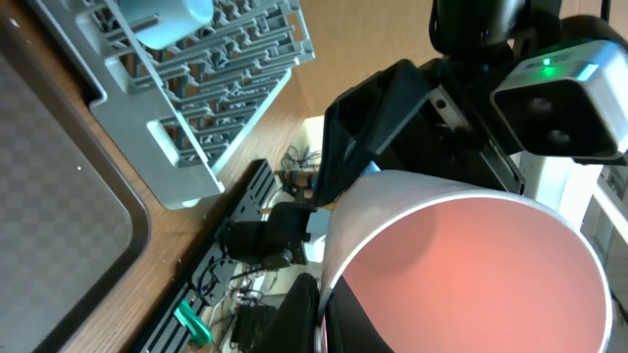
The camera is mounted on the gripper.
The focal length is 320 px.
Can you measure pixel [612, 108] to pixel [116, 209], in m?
0.422 meters.
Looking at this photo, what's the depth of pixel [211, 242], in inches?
18.8 inches.
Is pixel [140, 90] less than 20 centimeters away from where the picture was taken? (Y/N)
N.
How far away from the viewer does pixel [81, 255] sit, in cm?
32.2 centimeters.
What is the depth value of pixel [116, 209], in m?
0.361 meters.
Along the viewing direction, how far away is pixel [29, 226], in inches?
11.2 inches.
